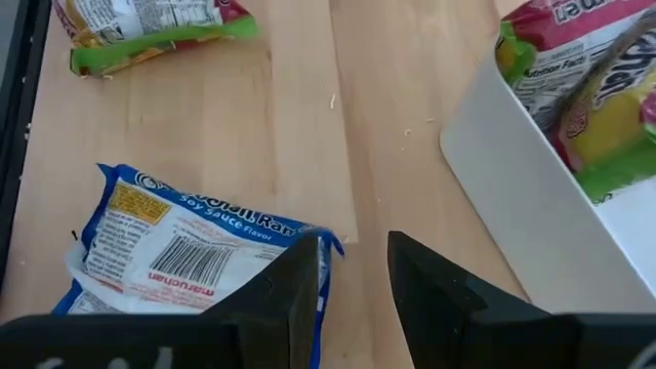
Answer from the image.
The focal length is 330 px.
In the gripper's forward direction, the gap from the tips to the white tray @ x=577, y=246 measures 3.0 cm.
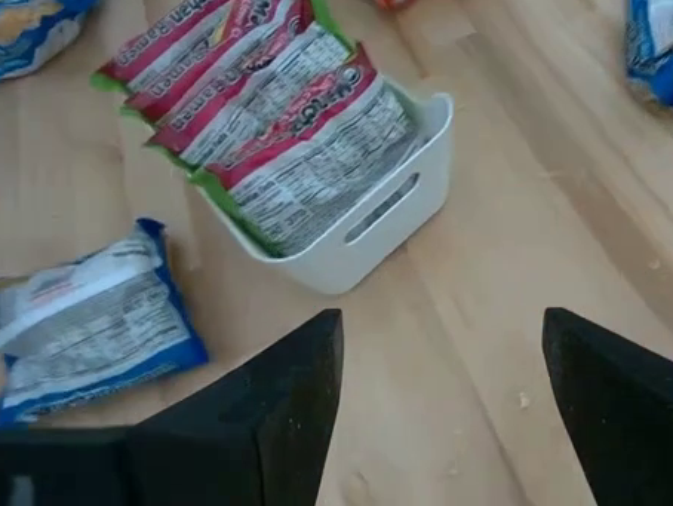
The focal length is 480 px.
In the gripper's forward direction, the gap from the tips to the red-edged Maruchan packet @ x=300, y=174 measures 17.1 cm.
